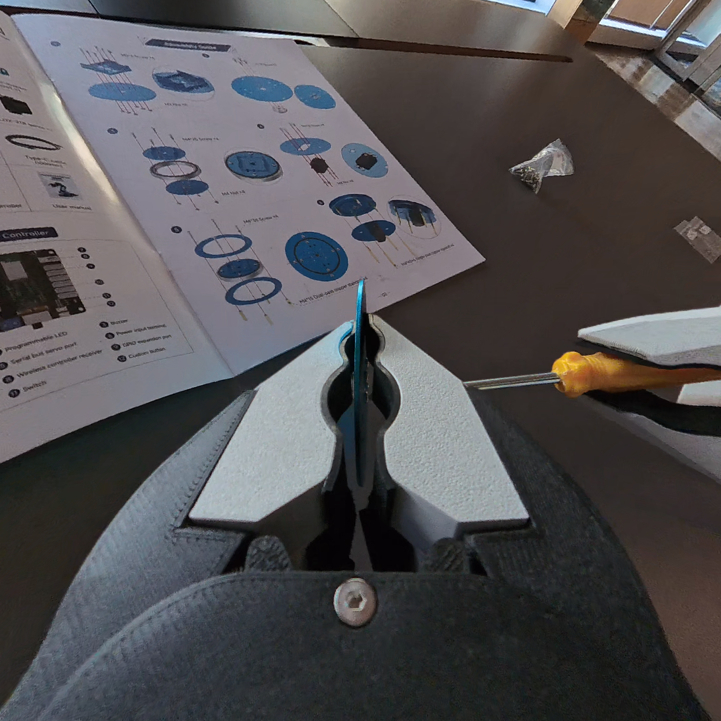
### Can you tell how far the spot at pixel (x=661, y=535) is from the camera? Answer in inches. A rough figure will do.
8in

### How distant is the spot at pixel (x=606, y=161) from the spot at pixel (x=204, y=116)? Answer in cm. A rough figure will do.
51cm

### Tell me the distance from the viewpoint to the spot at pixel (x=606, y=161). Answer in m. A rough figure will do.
0.47m

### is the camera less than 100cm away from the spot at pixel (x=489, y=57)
Yes

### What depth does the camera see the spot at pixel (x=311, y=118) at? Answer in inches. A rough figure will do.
11in

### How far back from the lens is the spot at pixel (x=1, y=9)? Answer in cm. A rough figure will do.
23cm

